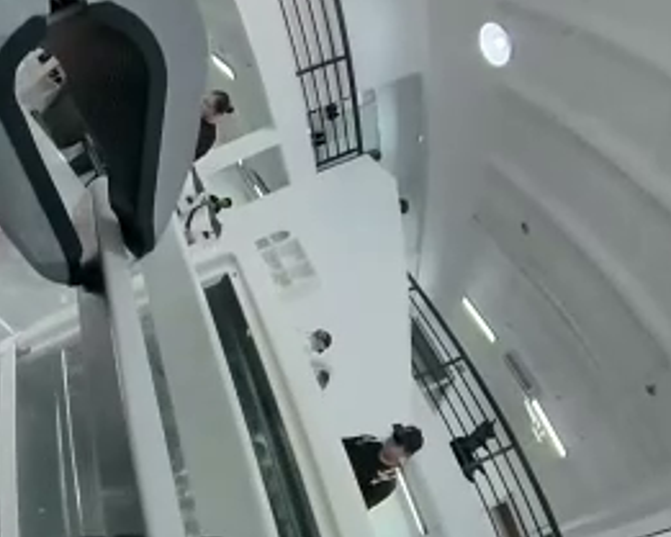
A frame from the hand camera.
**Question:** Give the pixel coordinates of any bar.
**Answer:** (150,427)

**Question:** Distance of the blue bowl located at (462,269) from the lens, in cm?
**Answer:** I can't see the blue bowl here.

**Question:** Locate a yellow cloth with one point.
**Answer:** I'd need a view that shows the yellow cloth, and this one doesn't.

